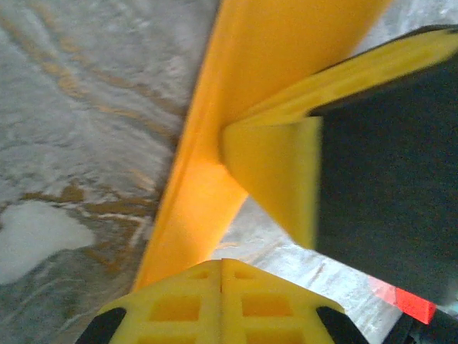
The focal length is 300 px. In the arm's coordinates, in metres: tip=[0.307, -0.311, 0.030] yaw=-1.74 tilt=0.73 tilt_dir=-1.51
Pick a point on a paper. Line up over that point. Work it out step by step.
Paper: at (196, 193)
Going straight down, the gripper lands at: (193, 258)
Gap right in the picture: about 0.001 m
Gap up in the picture: about 0.024 m
Picture right, in the arm's axes = (cos(yaw), sin(yaw)) = (cos(-1.74), sin(-1.74)) = (-0.168, -0.986)
Picture up, in the arm's axes = (-sin(yaw), cos(yaw)) = (0.986, -0.168)
Move = gap right * picture right + gap up * picture up = 0.001 * (-0.168, -0.986) + 0.024 * (0.986, -0.168) = (0.023, -0.005) m
New position = tip + move = (0.307, -0.311) + (0.023, -0.005) = (0.330, -0.316) m
Length of the move = sqrt(0.023^2 + (-0.005)^2) = 0.024 m
Already lined up (within 0.02 m)? 0.024 >= 0.02, so no
